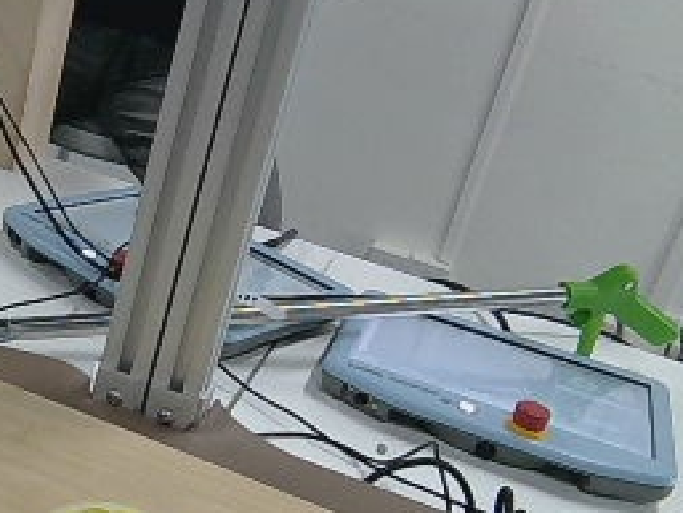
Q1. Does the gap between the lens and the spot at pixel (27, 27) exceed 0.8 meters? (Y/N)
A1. Y

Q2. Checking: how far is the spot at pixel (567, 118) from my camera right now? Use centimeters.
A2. About 254.4 centimeters

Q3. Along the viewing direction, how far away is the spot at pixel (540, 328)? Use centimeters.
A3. About 127.8 centimeters

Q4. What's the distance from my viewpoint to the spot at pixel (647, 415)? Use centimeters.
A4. About 112.8 centimeters

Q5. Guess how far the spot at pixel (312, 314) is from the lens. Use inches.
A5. About 42.9 inches

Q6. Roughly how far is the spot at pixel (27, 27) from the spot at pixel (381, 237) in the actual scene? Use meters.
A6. About 1.443 meters

